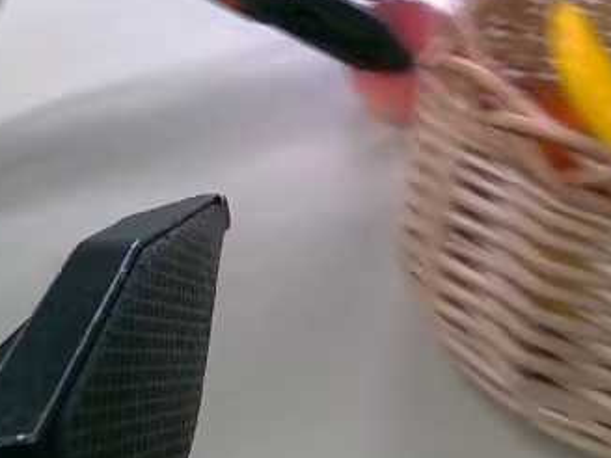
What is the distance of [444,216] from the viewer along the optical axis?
22.8 cm

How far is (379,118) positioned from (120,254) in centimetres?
29.4

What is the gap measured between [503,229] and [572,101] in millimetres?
73

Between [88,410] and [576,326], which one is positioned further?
[576,326]

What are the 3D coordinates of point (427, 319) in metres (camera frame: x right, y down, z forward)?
(0.043, 0.032, 0.260)

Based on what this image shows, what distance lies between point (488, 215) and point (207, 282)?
0.417 ft

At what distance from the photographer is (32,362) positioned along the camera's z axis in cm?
6.6

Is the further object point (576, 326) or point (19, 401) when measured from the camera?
point (576, 326)

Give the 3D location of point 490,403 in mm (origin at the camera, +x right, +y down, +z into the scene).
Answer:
(59, 56, 234)

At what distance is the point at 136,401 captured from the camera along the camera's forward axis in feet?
0.241

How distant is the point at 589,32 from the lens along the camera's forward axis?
0.239m

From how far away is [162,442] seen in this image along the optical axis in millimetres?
79

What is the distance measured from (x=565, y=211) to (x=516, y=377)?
63mm

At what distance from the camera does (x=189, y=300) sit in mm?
88

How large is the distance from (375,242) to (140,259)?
227 mm

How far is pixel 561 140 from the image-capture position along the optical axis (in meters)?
0.171

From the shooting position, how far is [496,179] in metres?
0.198

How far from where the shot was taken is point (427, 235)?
24.1cm

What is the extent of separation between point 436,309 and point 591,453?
6.7cm

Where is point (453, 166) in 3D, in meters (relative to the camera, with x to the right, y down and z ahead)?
(0.045, -0.019, 0.218)
